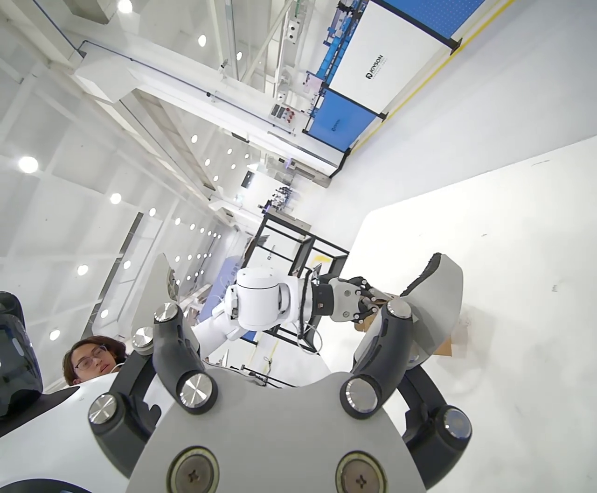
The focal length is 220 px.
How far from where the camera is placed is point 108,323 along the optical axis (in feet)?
15.36

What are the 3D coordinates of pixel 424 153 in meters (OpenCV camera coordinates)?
(1.225, -0.781, 1.942)

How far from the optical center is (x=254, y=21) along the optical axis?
435.9cm

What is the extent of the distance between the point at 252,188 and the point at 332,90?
117.66 inches

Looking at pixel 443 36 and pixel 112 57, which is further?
pixel 112 57

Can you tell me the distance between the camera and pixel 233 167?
5843mm

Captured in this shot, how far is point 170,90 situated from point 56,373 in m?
5.20

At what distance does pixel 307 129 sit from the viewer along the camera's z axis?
4385mm

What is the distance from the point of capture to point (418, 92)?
8.585 ft

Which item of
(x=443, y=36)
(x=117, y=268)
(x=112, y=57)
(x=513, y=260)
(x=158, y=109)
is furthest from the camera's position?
(x=117, y=268)

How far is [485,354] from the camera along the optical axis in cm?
30.9

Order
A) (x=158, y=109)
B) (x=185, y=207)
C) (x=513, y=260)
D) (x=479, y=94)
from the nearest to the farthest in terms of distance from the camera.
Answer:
(x=513, y=260), (x=479, y=94), (x=158, y=109), (x=185, y=207)

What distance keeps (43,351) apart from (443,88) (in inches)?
255.26

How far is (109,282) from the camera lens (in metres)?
4.50

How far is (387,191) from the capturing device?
7.631ft

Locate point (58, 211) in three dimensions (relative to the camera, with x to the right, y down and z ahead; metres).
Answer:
(-3.348, -0.429, 3.125)

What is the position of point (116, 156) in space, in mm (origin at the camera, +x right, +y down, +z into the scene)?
(-2957, -1458, 3786)

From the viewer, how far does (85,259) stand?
12.362 feet

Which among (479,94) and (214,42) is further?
(214,42)

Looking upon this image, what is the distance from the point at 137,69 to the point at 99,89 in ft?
2.77

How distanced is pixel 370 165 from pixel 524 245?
3.18 m

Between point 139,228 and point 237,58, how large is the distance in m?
4.33

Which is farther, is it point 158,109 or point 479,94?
point 158,109
